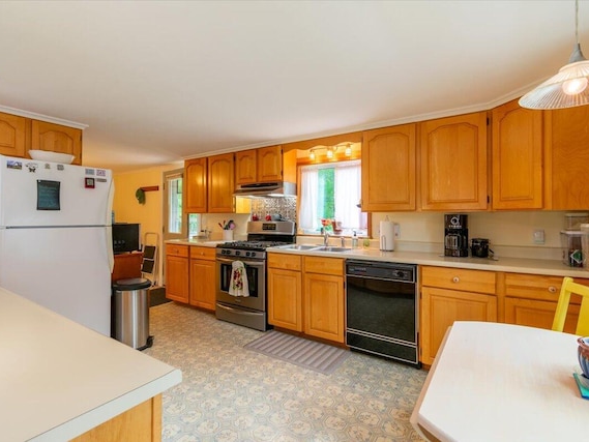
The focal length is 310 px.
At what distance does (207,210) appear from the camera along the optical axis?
4422mm

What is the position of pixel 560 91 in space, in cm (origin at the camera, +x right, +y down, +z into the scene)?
(105, -51, 124)

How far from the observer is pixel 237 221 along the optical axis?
4.51 m

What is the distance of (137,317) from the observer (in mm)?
2905

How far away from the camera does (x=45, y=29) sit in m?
1.51

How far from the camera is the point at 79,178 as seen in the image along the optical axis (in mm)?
2513

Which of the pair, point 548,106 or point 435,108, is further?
point 435,108

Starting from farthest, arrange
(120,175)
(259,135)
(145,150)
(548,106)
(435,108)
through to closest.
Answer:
(120,175)
(145,150)
(259,135)
(435,108)
(548,106)

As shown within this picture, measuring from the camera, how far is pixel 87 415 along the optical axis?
58cm

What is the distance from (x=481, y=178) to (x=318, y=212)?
180 cm

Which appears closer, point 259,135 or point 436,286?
point 436,286

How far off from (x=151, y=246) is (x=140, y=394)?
5.67 m

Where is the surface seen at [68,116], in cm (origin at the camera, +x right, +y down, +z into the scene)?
(-207, -96, 278)

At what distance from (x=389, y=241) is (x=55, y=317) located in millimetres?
2711

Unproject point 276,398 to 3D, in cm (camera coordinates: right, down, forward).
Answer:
(-12, 122, 212)

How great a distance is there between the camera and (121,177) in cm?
653

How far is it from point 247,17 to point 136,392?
1549 millimetres

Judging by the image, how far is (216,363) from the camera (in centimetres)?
260

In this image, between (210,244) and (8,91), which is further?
(210,244)

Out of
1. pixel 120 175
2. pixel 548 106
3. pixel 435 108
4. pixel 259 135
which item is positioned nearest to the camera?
pixel 548 106

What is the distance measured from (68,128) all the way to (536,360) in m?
3.84

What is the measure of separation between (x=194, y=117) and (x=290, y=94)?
1.03 m

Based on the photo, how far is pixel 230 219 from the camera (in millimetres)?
4585
